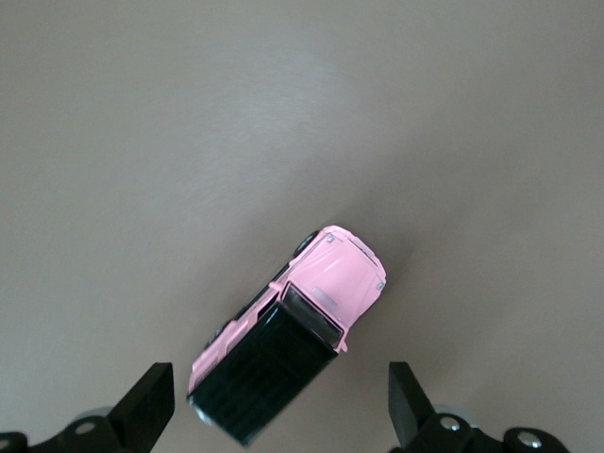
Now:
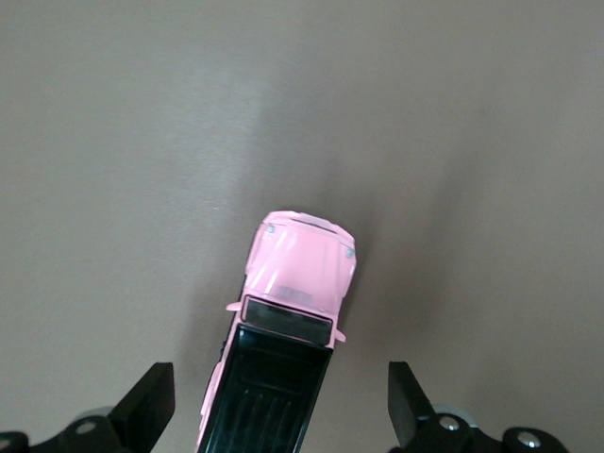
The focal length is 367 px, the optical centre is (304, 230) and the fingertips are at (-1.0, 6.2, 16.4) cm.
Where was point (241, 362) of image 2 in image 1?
[267, 330]
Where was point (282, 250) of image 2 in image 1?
[331, 259]
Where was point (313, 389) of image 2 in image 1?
[309, 376]
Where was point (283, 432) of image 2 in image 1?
[271, 399]
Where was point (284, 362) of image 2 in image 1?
[297, 346]
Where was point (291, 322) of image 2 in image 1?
[313, 318]
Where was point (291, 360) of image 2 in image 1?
[304, 346]
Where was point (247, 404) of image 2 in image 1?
[255, 365]
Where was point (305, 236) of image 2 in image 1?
[353, 256]
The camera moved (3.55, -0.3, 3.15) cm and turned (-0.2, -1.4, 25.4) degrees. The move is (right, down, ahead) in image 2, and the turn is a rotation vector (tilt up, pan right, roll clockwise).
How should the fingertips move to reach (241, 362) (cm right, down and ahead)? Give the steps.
Same point in image 1: (267, 330)
Lens distortion: small
Without the rotation = (267, 330) rotated by (0.2, 1.4, -25.4) degrees = (322, 333)
Parallax in x = 322 - 241 = 81 px
Pixels from centre = 322 - 304 = 18 px
Depth = (focal length × move right - pixels from centre × move ahead) / parallax = (367 × 3.55 - 18 × 3.15) / 81 = (1302.85 - 56.7) / 81 = 1246.15 / 81 = 15.4 cm
Right of the camera = (x - centre x) × depth / focal length = (241 - 304) × 15.4 / 367 = -2.6 cm
Down from the camera = (y - centre y) × depth / focal length = (362 - 230) × 15.4 / 367 = 5.5 cm
From the fingertips = (right, down, depth) - fingertips = (-2.6, 5.5, 15.4) - (-1.0, 6.2, 16.4) = (-1.6, -0.7, -1.0) cm
Would closing now pinch that exact spot? yes
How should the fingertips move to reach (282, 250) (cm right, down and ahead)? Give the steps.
Same point in image 1: (331, 259)
Lens distortion: small
Without the rotation = (331, 259) rotated by (0.2, 1.4, -25.4) degrees = (349, 241)
Parallax in x = 349 - 282 = 67 px
Pixels from centre = 349 - 304 = 45 px
Depth = (focal length × move right - pixels from centre × move ahead) / parallax = (367 × 3.55 - 45 × 3.15) / 67 = (1302.85 - 141.75) / 67 = 1161.1 / 67 = 17.3 cm
Right of the camera = (x - centre x) × depth / focal length = (282 - 304) × 17.3 / 367 = -1.0 cm
Down from the camera = (y - centre y) × depth / focal length = (250 - 230) × 17.3 / 367 = 0.9 cm
From the fingertips = (right, down, depth) - fingertips = (-1.0, 0.9, 17.3) - (-1.0, 6.2, 16.4) = (0.0, -5.3, 0.9) cm
Would closing now pinch that exact spot? no
